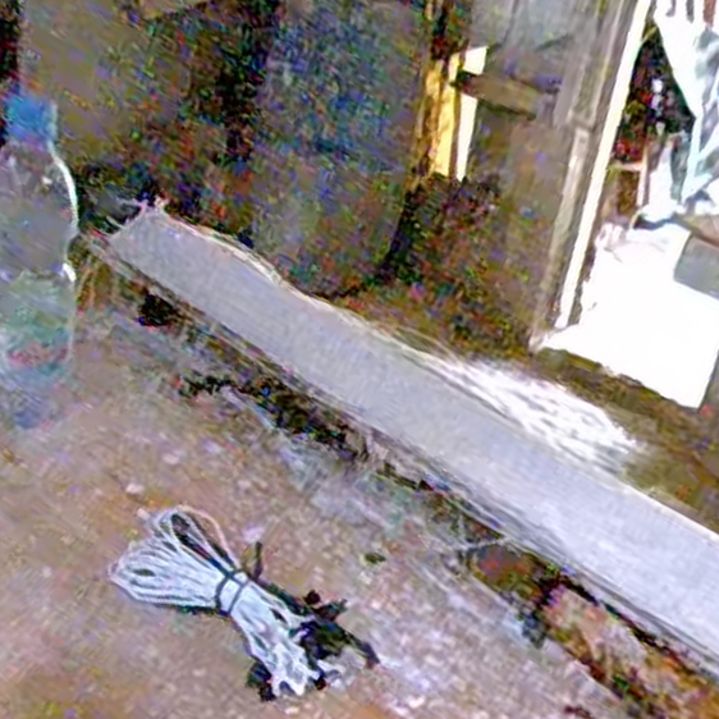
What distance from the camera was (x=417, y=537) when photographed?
2.282 ft

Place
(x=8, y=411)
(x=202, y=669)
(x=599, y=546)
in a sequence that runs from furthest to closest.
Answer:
(x=8, y=411), (x=599, y=546), (x=202, y=669)

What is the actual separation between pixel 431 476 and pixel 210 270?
0.443 m

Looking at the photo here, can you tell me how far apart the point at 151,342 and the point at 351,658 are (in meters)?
0.482

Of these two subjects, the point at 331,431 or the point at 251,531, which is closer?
the point at 251,531

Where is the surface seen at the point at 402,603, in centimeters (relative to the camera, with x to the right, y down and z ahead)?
(2.8, 15.6, 63.9)

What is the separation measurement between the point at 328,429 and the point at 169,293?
0.885ft

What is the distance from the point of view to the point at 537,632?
63.0cm

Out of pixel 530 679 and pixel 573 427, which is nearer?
pixel 530 679

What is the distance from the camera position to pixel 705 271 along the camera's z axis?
61.92 inches

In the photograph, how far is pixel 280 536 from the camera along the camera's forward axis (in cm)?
68.8

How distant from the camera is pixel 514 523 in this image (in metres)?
0.639

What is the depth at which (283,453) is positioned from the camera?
781mm

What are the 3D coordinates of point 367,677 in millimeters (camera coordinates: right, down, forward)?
(5, 183, 570)

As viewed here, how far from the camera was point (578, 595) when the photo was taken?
0.609 metres

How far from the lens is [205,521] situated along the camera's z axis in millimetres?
583

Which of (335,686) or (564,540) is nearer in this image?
(335,686)

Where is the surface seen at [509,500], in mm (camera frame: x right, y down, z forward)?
(99, 93, 667)

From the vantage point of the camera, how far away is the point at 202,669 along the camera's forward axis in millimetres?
551

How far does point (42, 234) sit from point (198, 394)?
185mm

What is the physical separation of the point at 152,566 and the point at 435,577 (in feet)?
0.645

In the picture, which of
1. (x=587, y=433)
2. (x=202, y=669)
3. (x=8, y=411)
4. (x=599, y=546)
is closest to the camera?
(x=202, y=669)

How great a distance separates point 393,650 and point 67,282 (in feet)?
1.188
